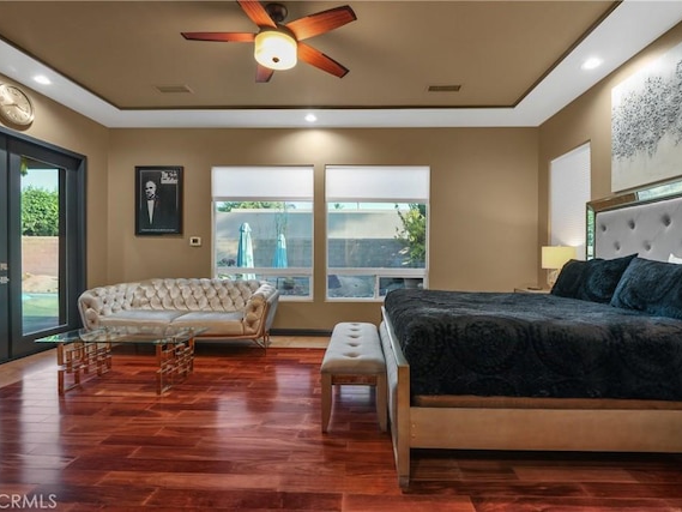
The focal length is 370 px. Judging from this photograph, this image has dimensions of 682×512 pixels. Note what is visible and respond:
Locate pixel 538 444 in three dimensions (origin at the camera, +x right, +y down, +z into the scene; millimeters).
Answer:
(968, 920, 1789)

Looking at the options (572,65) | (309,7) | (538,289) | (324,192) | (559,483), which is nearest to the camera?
(559,483)

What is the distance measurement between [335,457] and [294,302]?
3252 millimetres

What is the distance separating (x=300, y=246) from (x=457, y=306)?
3.15 meters

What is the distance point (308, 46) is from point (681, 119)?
285cm

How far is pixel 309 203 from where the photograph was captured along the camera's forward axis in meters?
5.28

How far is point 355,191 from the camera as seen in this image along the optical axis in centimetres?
521

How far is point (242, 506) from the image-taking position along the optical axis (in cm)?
167

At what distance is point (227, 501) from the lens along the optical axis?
170 cm

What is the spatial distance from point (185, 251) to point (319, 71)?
123 inches

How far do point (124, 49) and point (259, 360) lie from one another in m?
3.22

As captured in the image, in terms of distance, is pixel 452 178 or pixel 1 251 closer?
pixel 1 251

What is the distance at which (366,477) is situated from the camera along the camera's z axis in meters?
1.87

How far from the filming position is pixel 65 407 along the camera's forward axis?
2770 millimetres

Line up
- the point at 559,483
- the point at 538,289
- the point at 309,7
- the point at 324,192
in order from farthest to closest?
1. the point at 324,192
2. the point at 538,289
3. the point at 309,7
4. the point at 559,483

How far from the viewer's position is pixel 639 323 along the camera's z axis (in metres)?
1.82

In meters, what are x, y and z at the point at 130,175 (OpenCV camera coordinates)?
(-2.97, -1.13, 5.35)

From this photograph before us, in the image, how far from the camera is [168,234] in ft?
17.6

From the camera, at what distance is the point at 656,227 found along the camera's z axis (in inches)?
111

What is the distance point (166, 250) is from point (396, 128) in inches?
144

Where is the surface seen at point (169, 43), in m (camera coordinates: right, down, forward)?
(-1.50, -1.87, 3.32)

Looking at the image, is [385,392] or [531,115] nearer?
[385,392]

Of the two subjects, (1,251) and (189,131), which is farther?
(189,131)
